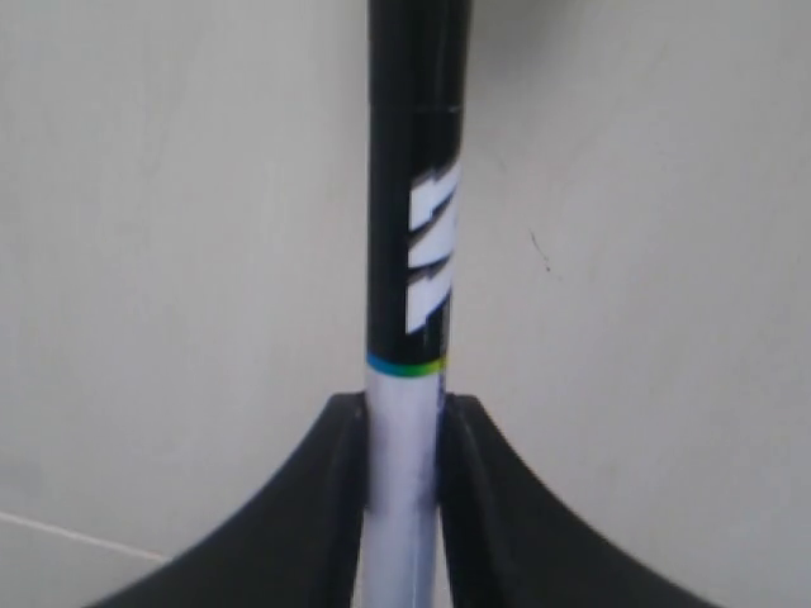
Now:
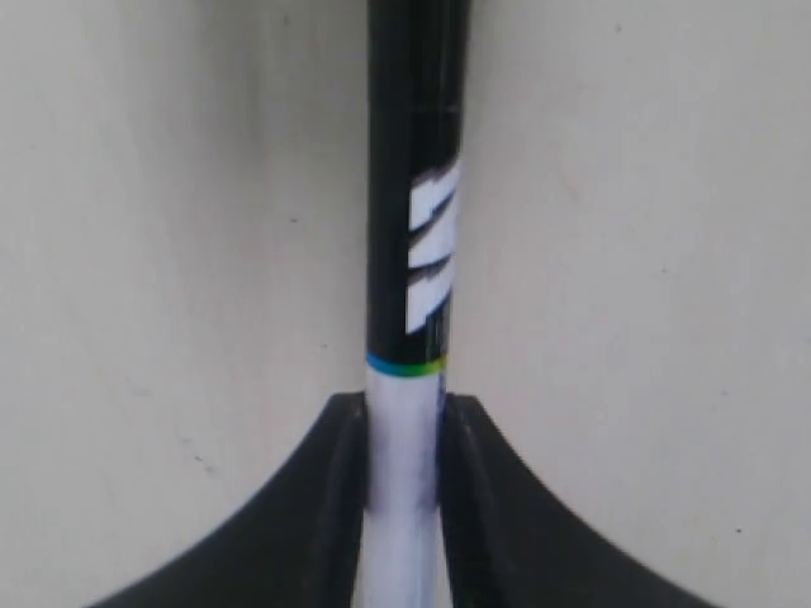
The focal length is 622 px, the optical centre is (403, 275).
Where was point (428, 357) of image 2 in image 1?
moved
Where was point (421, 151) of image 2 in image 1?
moved
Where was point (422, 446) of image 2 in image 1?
moved
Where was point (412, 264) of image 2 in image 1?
moved
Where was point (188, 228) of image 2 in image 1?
out of view
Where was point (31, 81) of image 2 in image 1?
out of view
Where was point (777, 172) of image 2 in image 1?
out of view
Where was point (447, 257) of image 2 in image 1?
moved
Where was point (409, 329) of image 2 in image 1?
moved
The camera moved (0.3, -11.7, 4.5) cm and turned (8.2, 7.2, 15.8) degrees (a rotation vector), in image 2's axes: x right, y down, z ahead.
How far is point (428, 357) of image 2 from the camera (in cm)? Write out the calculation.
Same point in image 1: it moved, so can't triangulate
Estimated depth: about 10.0 cm
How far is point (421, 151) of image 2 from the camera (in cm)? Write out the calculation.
Same point in image 1: it moved, so can't triangulate
Estimated depth: about 8.9 cm
